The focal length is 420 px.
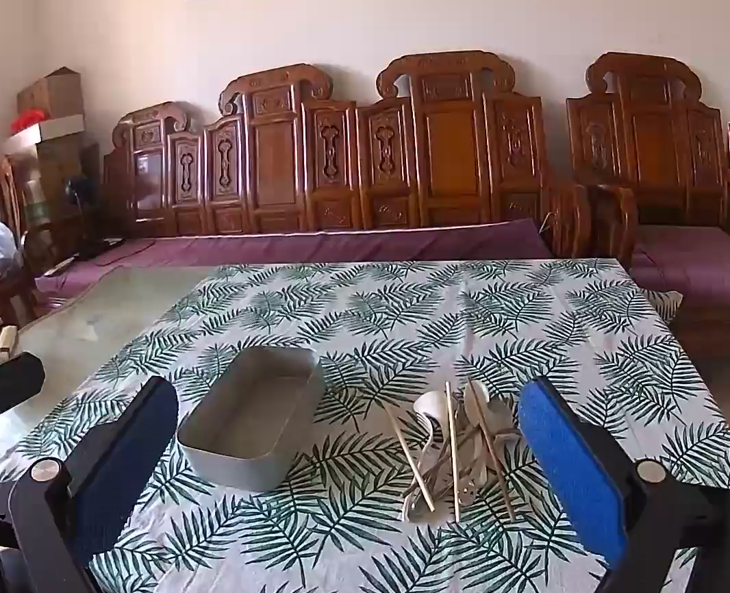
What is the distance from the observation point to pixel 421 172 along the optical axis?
1.49 meters

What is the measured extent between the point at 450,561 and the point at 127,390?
0.53 metres

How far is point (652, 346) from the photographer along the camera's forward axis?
538mm

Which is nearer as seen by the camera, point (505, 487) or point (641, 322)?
point (505, 487)

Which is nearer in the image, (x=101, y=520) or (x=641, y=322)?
(x=101, y=520)

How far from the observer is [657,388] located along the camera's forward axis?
0.46 metres

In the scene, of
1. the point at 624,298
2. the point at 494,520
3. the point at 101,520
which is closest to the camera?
the point at 101,520

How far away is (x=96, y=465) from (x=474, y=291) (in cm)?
75.3

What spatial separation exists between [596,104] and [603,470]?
1604 mm

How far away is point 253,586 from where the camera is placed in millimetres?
302

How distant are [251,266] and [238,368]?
1.633ft

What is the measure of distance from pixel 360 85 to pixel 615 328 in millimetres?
1320

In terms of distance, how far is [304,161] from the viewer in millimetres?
1588

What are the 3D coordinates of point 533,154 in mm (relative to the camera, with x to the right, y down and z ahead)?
(609, -499, 1369)

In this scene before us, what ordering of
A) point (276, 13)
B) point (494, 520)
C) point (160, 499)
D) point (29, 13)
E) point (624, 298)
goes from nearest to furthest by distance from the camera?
point (494, 520) < point (160, 499) < point (624, 298) < point (276, 13) < point (29, 13)

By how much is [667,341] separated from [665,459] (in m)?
0.26

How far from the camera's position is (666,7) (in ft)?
3.37

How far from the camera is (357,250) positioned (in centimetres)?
137.3

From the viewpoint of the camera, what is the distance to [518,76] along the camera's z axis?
4.389ft

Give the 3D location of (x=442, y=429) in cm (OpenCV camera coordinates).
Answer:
(8.7, 15.1, 45.7)

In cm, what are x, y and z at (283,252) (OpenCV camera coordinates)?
(-28.0, -15.1, 143.4)

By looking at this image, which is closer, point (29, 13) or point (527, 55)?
point (527, 55)

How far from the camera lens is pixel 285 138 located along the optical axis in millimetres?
1588
